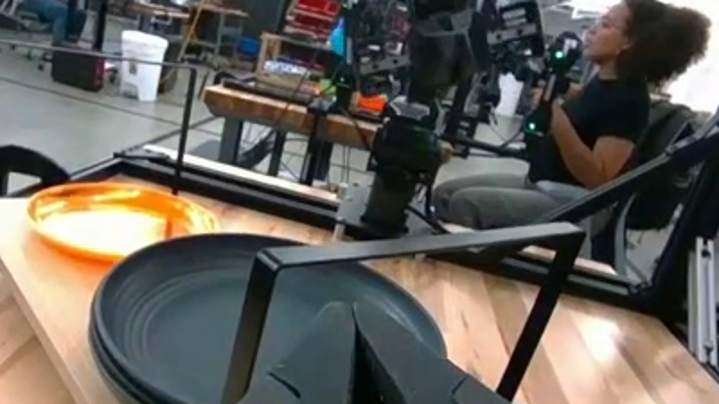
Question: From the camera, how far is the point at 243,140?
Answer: About 2.23 m

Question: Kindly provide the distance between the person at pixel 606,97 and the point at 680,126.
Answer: About 0.48 m

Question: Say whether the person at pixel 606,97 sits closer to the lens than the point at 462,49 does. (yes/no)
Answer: No

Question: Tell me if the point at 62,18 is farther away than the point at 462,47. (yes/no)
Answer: Yes

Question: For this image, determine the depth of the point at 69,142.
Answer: About 3.66 m

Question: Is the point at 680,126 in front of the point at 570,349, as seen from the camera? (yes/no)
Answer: No

